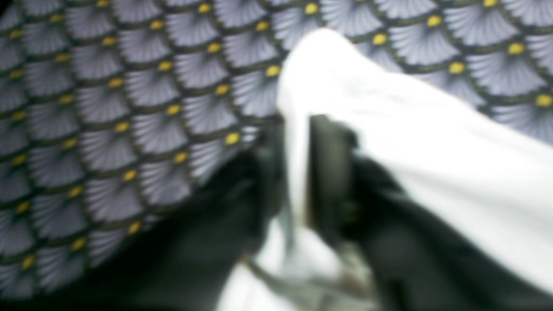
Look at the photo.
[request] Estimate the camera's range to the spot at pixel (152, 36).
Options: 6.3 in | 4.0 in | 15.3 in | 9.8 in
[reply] 6.3 in
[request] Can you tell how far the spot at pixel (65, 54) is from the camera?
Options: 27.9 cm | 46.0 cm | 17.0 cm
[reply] 17.0 cm
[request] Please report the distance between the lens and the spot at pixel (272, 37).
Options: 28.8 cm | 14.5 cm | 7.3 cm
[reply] 14.5 cm
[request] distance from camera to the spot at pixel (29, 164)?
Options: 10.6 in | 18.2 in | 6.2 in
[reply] 6.2 in
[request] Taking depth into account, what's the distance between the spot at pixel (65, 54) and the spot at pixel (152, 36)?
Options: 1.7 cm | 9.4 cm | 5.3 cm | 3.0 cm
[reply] 5.3 cm
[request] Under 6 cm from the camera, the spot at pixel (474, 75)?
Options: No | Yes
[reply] No
